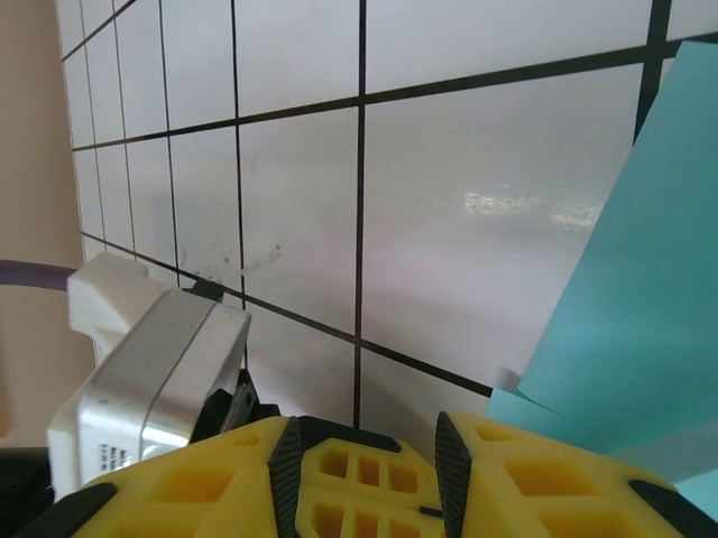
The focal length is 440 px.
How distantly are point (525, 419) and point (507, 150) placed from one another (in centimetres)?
8.4

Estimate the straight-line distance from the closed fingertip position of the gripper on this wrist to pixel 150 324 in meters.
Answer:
0.056

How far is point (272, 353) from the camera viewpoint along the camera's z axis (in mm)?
250

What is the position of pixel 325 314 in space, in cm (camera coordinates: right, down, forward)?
(-1.5, 1.9, 20.9)

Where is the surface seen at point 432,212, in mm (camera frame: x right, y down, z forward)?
(26, -22, 157)

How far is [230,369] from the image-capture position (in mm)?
110

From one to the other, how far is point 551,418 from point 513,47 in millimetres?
111

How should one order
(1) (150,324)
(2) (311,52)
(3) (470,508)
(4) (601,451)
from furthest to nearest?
(2) (311,52), (4) (601,451), (1) (150,324), (3) (470,508)

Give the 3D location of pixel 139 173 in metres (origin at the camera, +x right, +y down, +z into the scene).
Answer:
(-0.184, -0.085, 0.371)

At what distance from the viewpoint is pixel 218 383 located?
0.101 m

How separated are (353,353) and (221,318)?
0.096 metres

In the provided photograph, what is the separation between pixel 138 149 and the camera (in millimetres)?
366

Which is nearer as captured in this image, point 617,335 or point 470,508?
point 470,508

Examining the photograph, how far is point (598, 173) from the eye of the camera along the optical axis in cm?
11.6

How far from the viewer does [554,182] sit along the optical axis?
0.407 feet

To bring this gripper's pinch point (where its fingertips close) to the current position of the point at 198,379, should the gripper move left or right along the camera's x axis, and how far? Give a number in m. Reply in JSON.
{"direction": "left", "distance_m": 0.036}

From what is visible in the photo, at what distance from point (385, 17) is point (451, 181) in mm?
67

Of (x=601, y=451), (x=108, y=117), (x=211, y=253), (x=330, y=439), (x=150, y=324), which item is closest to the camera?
(x=150, y=324)

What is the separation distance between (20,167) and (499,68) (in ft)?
1.994

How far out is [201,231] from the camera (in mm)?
296

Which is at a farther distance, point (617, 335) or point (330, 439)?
point (330, 439)

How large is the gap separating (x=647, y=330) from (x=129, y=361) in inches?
4.86

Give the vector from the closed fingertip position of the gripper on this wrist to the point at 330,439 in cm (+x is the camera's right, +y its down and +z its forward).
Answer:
(-1.2, 2.4, 6.2)

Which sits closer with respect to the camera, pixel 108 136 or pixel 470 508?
pixel 470 508

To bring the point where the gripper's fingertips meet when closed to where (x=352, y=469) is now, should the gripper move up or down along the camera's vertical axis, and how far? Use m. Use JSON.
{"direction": "down", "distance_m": 0.030}

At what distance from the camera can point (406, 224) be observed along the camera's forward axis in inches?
6.52

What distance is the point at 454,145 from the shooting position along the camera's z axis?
146 mm
